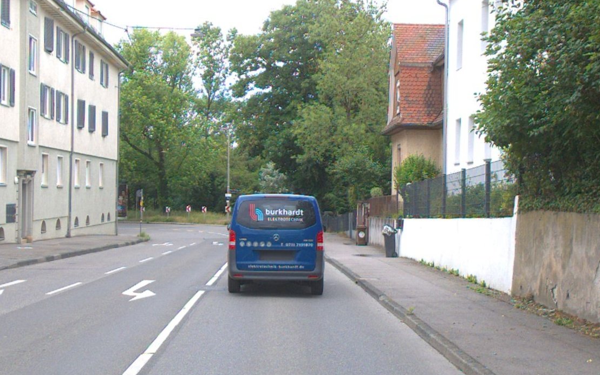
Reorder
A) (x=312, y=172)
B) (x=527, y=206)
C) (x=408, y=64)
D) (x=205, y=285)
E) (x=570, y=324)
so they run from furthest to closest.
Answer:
1. (x=312, y=172)
2. (x=408, y=64)
3. (x=205, y=285)
4. (x=527, y=206)
5. (x=570, y=324)

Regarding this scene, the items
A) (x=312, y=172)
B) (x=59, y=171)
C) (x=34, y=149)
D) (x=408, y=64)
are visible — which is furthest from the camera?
(x=312, y=172)

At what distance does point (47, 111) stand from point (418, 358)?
33.7 metres

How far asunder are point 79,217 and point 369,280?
30898 millimetres

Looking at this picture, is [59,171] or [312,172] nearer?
[59,171]

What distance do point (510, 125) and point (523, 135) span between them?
0.93 ft

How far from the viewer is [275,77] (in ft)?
209

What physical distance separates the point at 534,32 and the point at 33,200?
2886 centimetres

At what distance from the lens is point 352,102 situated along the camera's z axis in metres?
54.6

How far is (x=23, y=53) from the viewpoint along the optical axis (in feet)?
116

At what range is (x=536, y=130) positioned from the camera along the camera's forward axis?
12.8 metres

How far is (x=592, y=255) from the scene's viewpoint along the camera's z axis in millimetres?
12655

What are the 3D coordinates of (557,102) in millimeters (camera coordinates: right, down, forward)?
(3550, -1118, 12247)

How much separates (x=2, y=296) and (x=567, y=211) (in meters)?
10.0

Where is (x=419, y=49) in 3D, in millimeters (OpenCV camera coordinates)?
(5351, -5914, 39711)

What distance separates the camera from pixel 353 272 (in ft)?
71.5

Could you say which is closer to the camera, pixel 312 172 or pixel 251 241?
pixel 251 241

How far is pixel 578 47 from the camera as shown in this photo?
37.9ft

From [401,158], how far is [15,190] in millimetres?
17548

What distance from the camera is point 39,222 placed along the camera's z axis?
3876 cm

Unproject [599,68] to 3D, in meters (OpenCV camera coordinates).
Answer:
(3.78, -1.44, 11.27)

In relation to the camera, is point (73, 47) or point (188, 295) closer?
point (188, 295)

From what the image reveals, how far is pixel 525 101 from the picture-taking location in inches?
518
